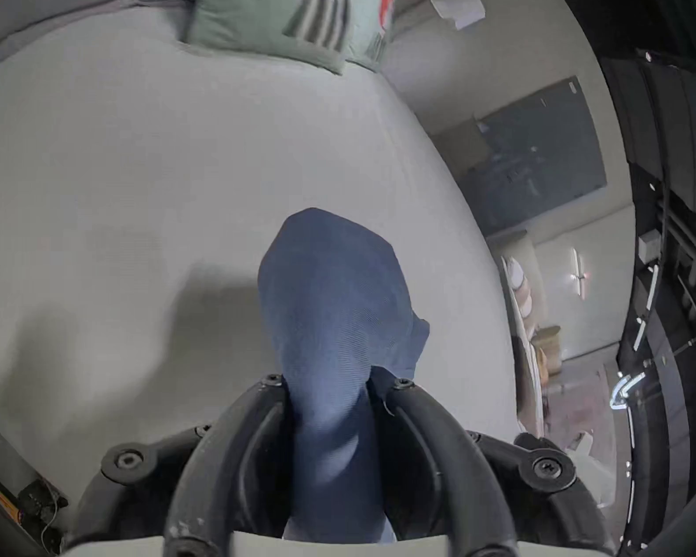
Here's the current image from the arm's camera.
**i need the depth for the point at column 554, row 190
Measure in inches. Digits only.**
89.5

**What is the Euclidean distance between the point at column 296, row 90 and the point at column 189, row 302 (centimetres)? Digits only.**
33.7

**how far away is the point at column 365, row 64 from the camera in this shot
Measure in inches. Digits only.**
25.3

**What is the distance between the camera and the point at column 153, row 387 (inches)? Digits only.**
4.1

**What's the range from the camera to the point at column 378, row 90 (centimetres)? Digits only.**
69.7

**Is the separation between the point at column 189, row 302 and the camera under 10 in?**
yes

